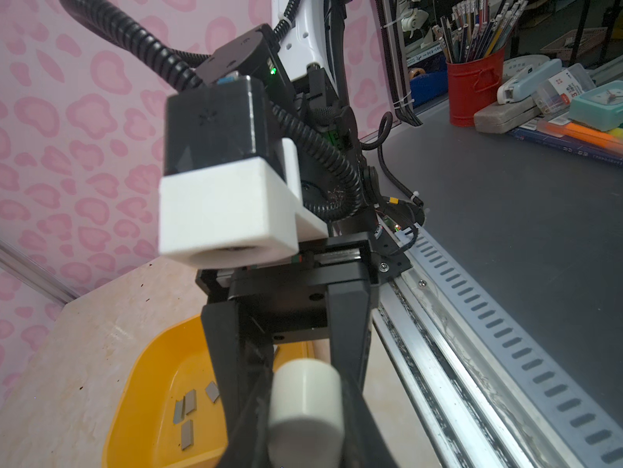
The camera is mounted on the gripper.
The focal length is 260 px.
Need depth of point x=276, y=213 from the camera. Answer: 3 inches
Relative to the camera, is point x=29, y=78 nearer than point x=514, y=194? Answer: no
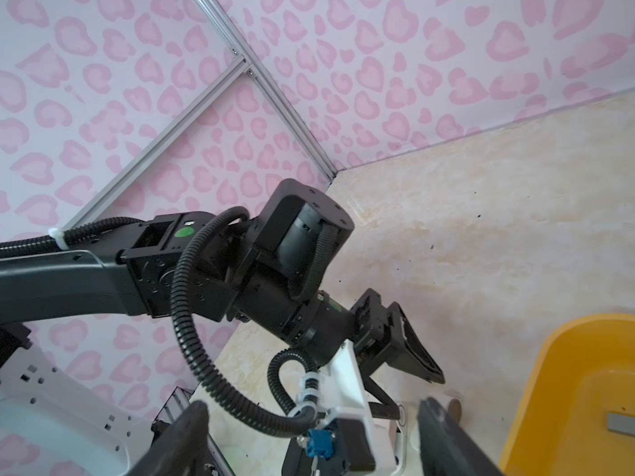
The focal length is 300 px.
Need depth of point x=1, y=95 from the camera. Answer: 22 inches
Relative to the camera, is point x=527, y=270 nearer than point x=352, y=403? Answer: no
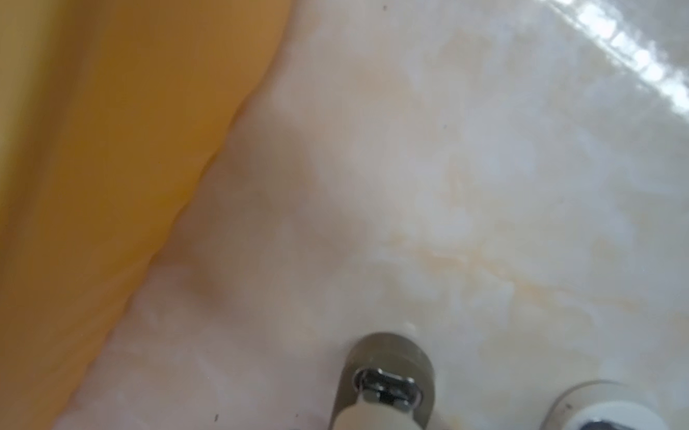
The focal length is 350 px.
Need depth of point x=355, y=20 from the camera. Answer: 3 inches
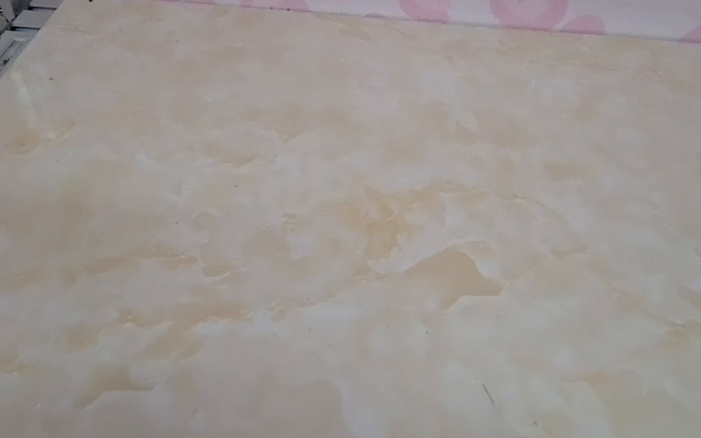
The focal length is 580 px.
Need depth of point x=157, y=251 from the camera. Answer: 10 inches
